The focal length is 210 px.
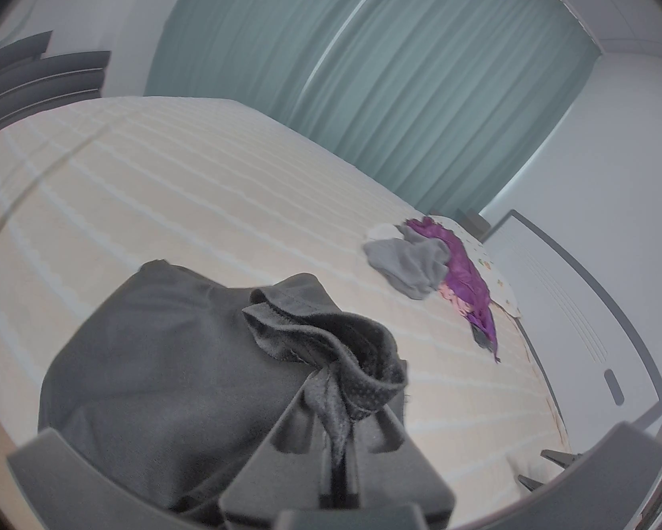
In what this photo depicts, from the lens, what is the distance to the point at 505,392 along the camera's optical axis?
365 mm

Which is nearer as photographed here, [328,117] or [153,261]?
[153,261]

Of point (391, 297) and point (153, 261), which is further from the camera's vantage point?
point (391, 297)

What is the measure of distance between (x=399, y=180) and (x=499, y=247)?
2.833 ft

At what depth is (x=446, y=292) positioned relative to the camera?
1.744 feet

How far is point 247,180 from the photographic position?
0.415m

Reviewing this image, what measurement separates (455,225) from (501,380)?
0.995 m

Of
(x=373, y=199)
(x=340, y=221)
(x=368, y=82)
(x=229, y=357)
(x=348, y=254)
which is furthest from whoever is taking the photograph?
(x=368, y=82)

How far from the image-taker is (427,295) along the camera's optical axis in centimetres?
43.8

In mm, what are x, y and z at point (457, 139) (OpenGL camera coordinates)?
(904, 914, -1199)

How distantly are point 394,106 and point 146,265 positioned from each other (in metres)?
1.593

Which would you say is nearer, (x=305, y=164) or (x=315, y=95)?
(x=305, y=164)

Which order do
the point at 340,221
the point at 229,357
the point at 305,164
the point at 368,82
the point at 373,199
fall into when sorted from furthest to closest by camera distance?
the point at 368,82 → the point at 373,199 → the point at 305,164 → the point at 340,221 → the point at 229,357

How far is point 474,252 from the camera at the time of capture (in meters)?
0.859

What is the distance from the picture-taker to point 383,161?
1404mm

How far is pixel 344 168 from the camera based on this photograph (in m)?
0.992

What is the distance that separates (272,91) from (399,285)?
1617 mm

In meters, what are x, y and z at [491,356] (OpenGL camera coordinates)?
(0.443, -0.253, -0.447)

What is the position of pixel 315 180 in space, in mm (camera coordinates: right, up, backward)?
(-51, 263, -624)

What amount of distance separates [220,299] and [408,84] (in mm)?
1639

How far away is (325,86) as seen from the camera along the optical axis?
45.22 inches

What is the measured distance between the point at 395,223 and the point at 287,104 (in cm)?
125.0

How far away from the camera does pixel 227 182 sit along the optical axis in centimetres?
36.9
